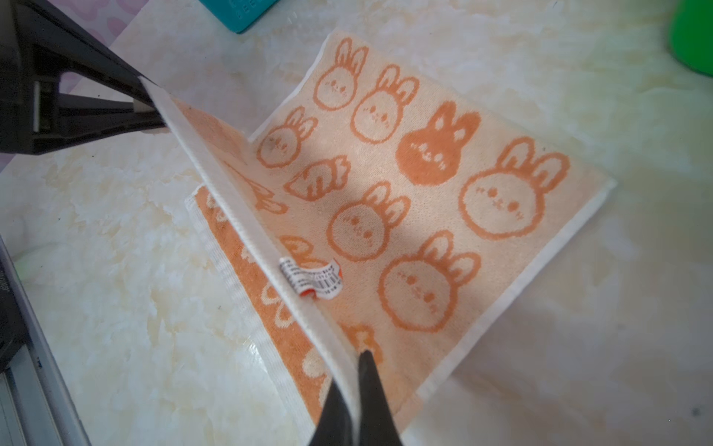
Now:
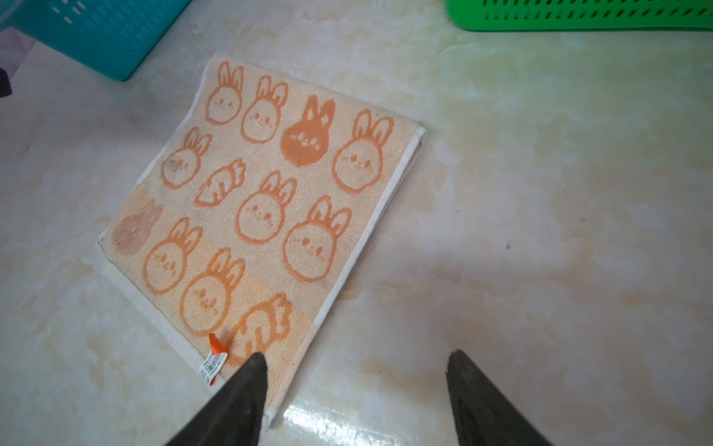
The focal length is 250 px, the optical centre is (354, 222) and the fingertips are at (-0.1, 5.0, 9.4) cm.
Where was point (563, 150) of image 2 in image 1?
out of view
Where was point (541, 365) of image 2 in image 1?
out of view
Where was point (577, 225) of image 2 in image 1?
out of view
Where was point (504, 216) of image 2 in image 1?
[700, 360]
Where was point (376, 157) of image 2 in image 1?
[531, 202]
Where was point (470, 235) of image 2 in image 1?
[634, 368]
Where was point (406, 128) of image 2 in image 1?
[590, 176]
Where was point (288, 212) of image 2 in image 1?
[394, 236]
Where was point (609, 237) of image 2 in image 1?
out of view
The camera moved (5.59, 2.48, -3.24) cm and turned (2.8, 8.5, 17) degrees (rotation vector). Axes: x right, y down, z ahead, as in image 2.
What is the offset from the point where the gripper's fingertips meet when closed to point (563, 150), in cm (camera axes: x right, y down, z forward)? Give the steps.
Same point in image 1: out of view, so can't triangulate
Estimated depth ~ 18.1 cm
Right of the camera ~ 15.1 cm
Down from the camera ~ -4.9 cm
From the fingertips = (right, down, depth) - fingertips = (15.1, -4.9, 18.1) - (-0.1, 5.0, 9.4) = (15.2, -9.9, 8.7) cm
Between the fingers? no
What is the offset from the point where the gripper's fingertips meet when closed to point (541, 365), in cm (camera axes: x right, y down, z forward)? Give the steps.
Same point in image 1: out of view, so can't triangulate
Estimated depth ~ 14.9 cm
Right of the camera ~ 11.2 cm
Down from the camera ~ 7.9 cm
From the fingertips = (right, down, depth) - fingertips = (11.2, 7.9, 14.9) - (-0.1, 5.0, 9.4) = (11.3, 2.9, 5.5) cm
Between the fingers? no
